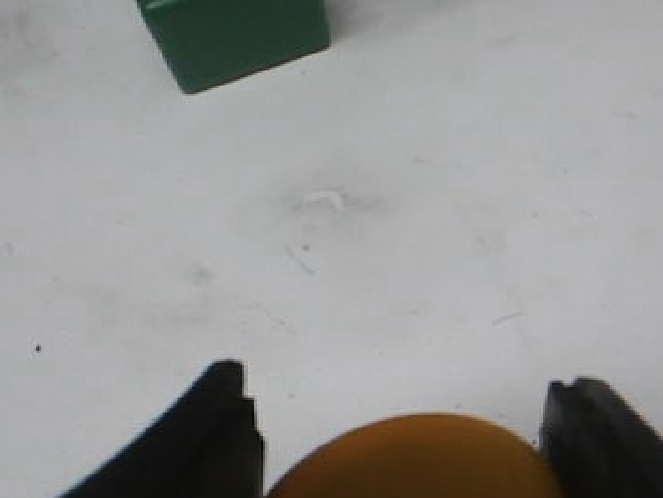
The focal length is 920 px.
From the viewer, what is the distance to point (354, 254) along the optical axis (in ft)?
0.896

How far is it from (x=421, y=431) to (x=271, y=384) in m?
0.153

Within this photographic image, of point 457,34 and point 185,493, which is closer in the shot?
point 185,493

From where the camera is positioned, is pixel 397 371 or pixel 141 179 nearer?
pixel 397 371

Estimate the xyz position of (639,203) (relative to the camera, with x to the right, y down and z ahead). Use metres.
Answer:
(0.093, -0.014, 0.271)

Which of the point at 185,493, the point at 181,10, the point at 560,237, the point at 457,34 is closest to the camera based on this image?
the point at 185,493

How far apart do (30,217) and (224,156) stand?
5.9cm

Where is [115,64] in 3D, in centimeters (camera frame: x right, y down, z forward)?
(-6.7, -5.8, 29.6)

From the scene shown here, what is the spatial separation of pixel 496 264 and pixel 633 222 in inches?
1.71

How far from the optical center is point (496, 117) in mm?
283

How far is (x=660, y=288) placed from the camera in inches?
10.36

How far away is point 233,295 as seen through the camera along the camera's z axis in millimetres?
272

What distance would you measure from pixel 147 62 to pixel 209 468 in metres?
0.220

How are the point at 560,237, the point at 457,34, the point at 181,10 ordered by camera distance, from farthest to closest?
the point at 457,34, the point at 560,237, the point at 181,10

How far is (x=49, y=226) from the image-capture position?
28.3cm

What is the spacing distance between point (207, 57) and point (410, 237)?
3.13 inches

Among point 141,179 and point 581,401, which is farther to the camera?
point 141,179

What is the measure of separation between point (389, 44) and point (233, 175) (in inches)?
2.56

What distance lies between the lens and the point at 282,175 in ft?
0.925

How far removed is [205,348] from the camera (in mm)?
268

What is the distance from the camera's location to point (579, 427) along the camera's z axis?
0.344ft

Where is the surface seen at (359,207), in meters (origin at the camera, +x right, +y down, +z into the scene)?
(0.008, -0.012, 0.277)

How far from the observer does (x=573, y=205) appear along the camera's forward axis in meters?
0.272
